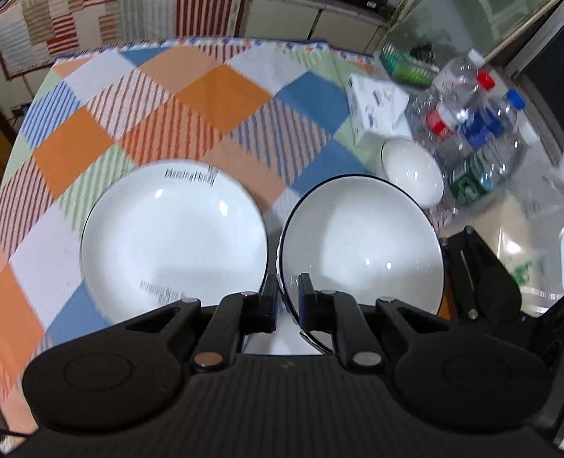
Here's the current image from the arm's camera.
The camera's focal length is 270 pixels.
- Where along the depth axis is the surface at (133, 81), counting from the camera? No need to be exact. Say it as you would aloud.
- fifteen inches
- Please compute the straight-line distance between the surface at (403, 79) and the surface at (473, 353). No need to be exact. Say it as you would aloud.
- twenty-one inches
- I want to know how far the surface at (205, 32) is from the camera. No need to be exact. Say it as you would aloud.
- thirty-nine inches
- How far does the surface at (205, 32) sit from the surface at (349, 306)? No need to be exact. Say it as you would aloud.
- fifty-four inches
